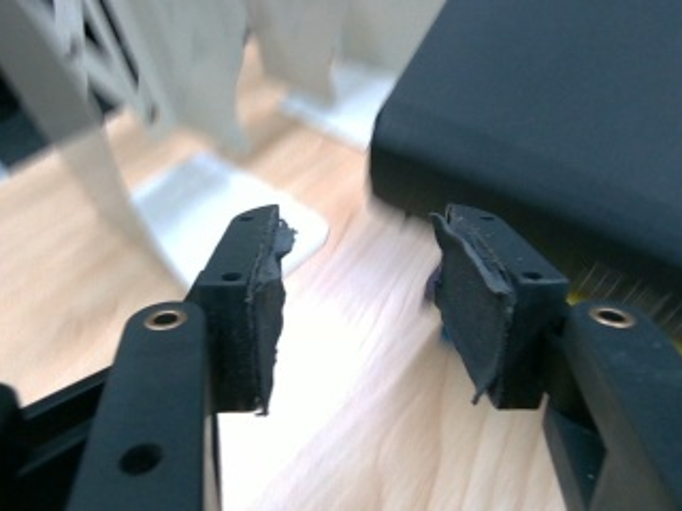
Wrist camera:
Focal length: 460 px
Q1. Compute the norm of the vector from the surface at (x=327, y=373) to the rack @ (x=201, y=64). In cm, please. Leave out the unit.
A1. 20.0

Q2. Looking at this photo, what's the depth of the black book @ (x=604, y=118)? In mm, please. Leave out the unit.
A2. 134

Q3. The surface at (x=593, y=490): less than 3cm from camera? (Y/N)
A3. N

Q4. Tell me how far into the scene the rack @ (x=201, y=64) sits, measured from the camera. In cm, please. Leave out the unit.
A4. 27.8

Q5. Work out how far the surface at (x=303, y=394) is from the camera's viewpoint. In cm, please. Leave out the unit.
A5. 20.3

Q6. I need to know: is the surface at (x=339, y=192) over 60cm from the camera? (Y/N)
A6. N

